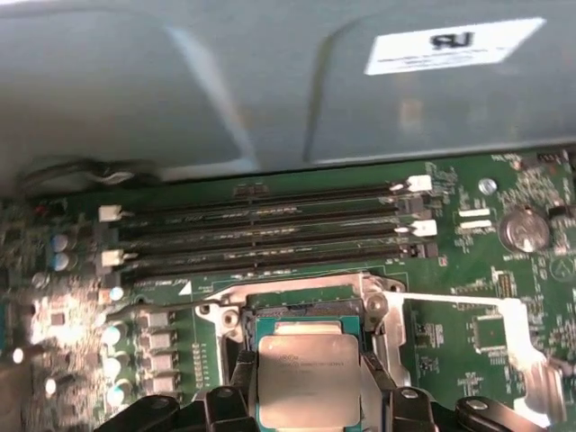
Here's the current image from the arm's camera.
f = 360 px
**checking depth order, the surface at [239, 121] or the lever at [450, 300] nearer the camera? Answer in a sentence.**
The surface at [239, 121] and the lever at [450, 300] differ in depth, and the closer of them is the surface at [239, 121].

**closer to camera: the cpu at [301, 379] or the surface at [256, 125]? Answer in a sentence.**
Between the surface at [256, 125] and the cpu at [301, 379], the nearer to the camera turns out to be the surface at [256, 125].

**The surface at [179, 76] or the surface at [259, 291]: which one is nearer the camera? Answer in a sentence.**
Looking at the surface at [179, 76] and the surface at [259, 291], what sits nearer the lens is the surface at [179, 76].

